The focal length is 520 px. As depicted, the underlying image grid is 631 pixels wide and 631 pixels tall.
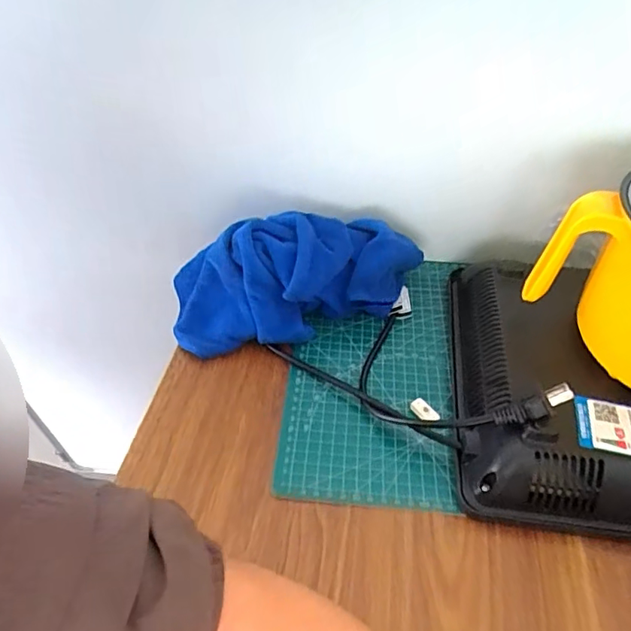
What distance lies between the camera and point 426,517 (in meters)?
0.379

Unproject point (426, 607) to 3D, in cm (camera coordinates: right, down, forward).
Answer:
(7.1, 18.6, 33.4)

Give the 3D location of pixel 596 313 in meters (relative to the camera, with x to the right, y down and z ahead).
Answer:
(0.224, -0.001, 0.414)

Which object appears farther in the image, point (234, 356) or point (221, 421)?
point (234, 356)

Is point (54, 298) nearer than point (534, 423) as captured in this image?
No

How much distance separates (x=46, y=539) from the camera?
0.634 feet

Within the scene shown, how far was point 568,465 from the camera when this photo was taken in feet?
1.175

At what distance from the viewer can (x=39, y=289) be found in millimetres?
749

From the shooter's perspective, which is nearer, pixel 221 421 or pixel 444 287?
pixel 221 421

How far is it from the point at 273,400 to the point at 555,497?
23.0cm

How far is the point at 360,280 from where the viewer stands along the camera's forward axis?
0.499m

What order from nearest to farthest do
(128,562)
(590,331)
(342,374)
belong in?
(128,562) < (590,331) < (342,374)

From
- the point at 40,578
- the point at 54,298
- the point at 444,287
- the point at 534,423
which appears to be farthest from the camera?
the point at 54,298

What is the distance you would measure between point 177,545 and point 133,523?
0.022 m

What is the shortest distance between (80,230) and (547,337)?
0.552m

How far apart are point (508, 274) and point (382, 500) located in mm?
238

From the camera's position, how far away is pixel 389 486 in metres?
0.395

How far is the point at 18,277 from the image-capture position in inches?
28.85

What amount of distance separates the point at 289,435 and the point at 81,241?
0.422m

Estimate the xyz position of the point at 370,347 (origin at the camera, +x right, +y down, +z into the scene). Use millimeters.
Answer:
(52, 31, 497)

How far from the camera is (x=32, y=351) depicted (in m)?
0.827

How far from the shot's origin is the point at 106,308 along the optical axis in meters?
0.783

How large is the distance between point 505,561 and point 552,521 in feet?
0.146
